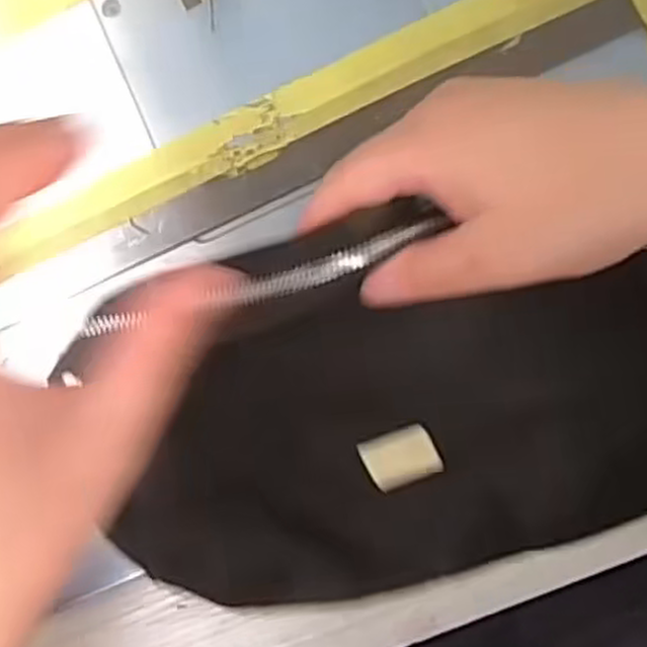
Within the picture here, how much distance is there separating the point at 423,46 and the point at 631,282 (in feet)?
0.41

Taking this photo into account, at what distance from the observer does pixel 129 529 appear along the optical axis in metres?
0.33

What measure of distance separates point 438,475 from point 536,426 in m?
0.04

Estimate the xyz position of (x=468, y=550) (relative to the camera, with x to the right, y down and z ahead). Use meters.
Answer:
(0.057, 0.090, 0.336)

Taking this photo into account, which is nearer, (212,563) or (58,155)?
(58,155)

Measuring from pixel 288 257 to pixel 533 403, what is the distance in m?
0.11

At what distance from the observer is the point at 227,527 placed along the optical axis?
1.105ft

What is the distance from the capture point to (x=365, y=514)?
13.22 inches

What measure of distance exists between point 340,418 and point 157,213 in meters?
0.12

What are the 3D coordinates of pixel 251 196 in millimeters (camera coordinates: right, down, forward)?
(-32, -55, 343)

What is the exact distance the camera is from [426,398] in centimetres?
32.6

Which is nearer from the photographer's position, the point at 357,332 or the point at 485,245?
the point at 485,245

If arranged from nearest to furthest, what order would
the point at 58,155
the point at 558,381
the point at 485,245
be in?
1. the point at 58,155
2. the point at 485,245
3. the point at 558,381

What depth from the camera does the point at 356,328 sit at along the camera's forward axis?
1.064 ft

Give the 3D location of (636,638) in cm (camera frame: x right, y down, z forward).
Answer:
(10.6, 10.7, 29.4)

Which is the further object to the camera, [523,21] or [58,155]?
[523,21]

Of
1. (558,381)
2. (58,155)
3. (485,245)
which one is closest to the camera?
(58,155)

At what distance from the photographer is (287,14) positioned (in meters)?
0.34

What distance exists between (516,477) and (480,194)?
0.426ft

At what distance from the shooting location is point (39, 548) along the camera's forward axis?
0.20 meters

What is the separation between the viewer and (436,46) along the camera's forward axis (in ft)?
1.09

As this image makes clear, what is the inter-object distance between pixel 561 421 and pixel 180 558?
0.534ft

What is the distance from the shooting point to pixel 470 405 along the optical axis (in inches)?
12.71
